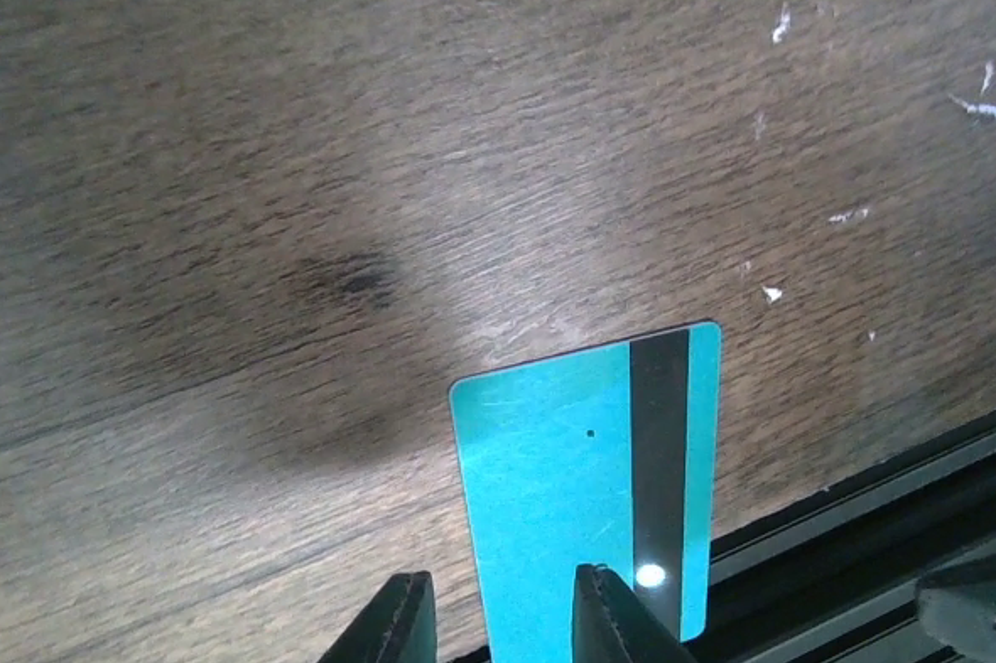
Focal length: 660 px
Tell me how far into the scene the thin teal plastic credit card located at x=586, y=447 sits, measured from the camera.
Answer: 13.0 cm.
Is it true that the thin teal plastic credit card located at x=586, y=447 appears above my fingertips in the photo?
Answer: Yes.
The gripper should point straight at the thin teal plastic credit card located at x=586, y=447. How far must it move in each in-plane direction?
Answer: Right 1.6 cm, up 0.3 cm.
